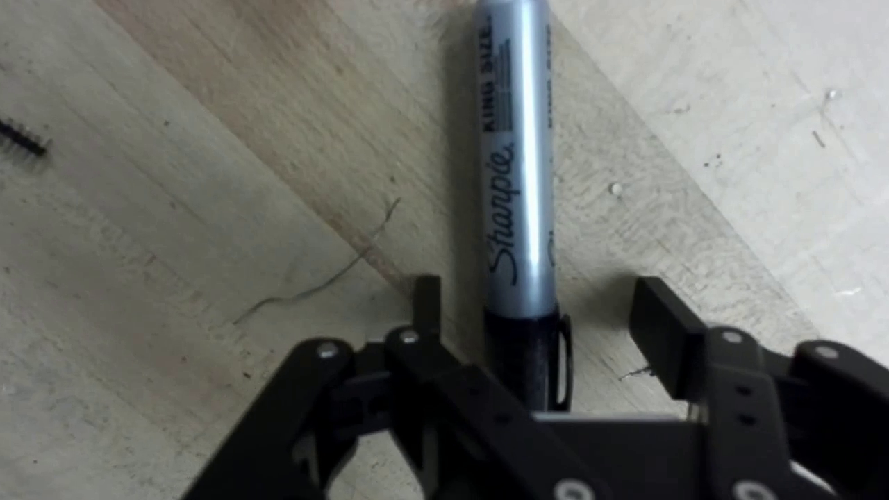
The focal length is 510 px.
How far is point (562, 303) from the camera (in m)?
0.170
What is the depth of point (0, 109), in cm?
14.9
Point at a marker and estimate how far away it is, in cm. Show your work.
Location: (526, 323)
Opposite edges: (483, 206), (553, 204)
Size in pixels = √((553 - 483)² + (206 - 204)²) = 70 px
True size ≈ 1.9 cm
Distance = focal length · true size / size in pixels = 510 · 1.9 / 70 = 13.8 cm
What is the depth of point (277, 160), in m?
0.155
